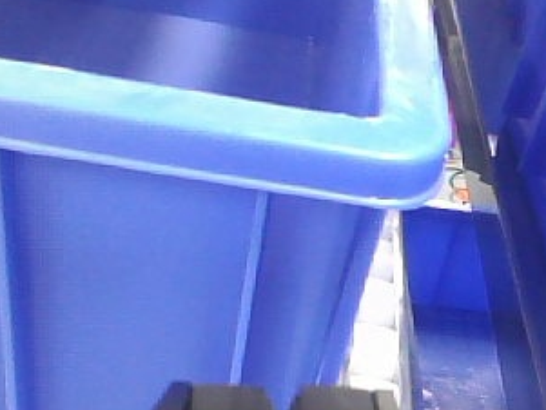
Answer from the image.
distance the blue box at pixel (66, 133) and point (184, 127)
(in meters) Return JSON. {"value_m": 0.027}
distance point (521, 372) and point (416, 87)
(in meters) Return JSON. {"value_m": 0.214}
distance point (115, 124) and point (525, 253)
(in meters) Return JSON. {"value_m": 0.300}
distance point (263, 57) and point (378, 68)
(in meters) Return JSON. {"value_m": 0.377}
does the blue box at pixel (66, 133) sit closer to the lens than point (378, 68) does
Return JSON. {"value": true}
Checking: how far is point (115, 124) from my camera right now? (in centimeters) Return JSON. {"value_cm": 20.6}
